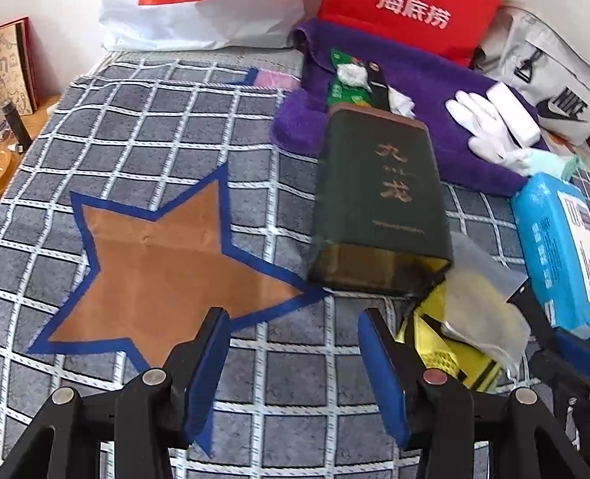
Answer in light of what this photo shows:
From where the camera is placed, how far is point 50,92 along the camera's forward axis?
0.50 metres

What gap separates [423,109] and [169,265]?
1.035ft

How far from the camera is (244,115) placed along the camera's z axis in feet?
0.91

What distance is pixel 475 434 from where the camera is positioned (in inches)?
2.48

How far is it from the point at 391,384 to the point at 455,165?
239 millimetres

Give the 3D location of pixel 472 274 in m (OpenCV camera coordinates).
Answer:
(0.125, 0.025, 0.202)

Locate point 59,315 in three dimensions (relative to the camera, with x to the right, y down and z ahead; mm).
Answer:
(-154, 51, 165)

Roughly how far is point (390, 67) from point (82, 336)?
1.422 feet

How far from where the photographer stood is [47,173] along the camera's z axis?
0.692ft

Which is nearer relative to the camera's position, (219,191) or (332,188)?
(332,188)

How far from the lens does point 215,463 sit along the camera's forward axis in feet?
0.48

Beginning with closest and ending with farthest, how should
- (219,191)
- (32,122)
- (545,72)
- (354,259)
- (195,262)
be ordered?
(354,259)
(195,262)
(219,191)
(545,72)
(32,122)

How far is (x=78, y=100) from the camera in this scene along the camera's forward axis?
0.831 feet

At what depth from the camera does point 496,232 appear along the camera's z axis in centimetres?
26.5

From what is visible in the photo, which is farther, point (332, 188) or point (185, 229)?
point (185, 229)

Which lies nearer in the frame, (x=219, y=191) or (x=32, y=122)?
(x=219, y=191)

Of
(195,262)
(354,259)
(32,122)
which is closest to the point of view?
(354,259)

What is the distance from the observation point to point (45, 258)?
179 mm

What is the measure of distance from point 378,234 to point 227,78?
24.5cm

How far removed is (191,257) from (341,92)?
21.9 centimetres

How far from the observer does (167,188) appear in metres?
0.23

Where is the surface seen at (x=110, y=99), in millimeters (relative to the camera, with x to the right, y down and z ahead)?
(-185, -139, 260)

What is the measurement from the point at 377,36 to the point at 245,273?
0.35 m
